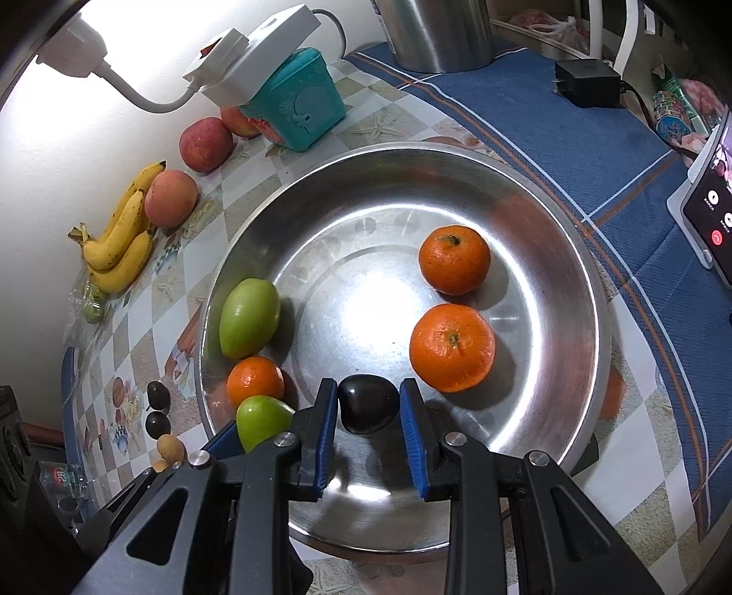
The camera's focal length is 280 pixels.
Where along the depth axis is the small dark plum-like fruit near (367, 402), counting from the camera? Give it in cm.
11.9 cm
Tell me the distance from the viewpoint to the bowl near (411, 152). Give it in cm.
14.8 cm
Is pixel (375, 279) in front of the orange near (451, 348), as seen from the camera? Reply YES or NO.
NO
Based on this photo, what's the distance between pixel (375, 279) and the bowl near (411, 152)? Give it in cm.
8.3 cm
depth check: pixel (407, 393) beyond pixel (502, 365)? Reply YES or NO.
NO
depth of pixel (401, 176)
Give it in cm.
16.2 cm
